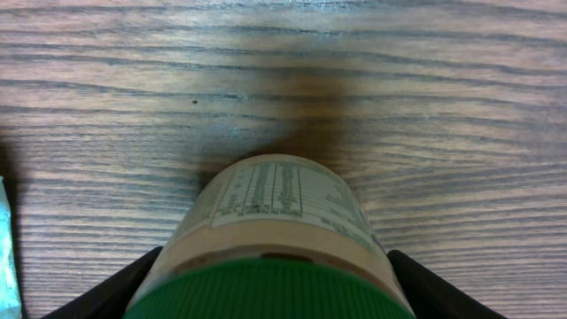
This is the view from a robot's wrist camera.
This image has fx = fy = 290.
From the fingertips, the distance to the green ribbed cap comes to 46 mm.
